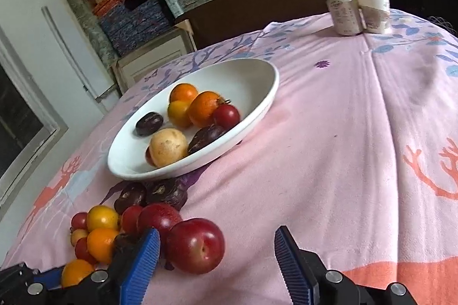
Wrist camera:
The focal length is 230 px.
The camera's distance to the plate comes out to 29 cm.
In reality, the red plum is 4 cm wide.
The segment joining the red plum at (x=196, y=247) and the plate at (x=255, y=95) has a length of 22 cm.
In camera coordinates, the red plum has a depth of 14 cm.
